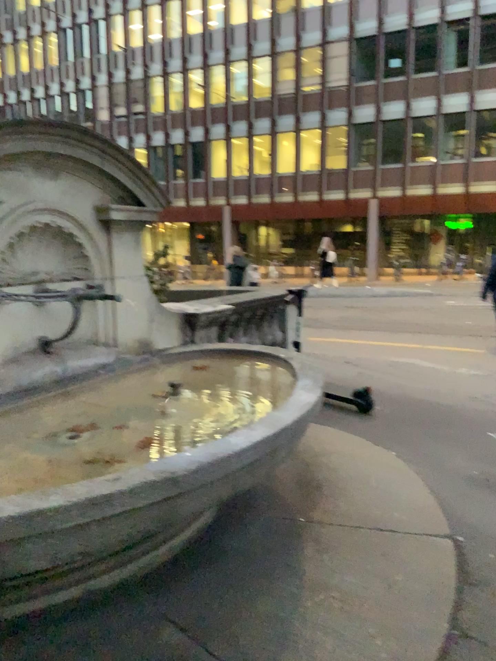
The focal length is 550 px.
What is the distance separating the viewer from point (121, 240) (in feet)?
11.9

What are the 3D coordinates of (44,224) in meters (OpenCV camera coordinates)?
(-1.16, -0.56, 3.14)

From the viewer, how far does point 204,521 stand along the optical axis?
9.86 feet

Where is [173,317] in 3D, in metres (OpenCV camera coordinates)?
(-0.56, -0.04, 4.21)

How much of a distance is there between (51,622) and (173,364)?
2111 mm

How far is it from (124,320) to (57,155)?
45.2 inches

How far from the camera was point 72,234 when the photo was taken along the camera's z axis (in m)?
3.32

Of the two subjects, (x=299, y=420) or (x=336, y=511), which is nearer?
(x=299, y=420)

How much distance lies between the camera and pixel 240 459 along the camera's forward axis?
229 centimetres

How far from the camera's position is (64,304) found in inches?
131

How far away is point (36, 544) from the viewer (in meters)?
1.91

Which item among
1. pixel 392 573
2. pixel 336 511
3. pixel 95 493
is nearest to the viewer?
pixel 95 493

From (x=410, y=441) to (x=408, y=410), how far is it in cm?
75

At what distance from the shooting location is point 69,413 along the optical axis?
3.37 metres

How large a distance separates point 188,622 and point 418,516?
58.8 inches

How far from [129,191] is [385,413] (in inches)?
116

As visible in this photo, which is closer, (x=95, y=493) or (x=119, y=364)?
(x=95, y=493)

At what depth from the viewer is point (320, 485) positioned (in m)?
3.54

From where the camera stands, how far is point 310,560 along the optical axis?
8.95 feet

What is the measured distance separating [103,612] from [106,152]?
2.45 meters

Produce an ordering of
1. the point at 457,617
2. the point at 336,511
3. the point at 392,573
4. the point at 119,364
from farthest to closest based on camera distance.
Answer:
the point at 119,364
the point at 336,511
the point at 392,573
the point at 457,617

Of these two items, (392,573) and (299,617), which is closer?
(299,617)

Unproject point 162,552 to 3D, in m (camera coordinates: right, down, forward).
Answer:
(-0.40, 1.09, 2.61)
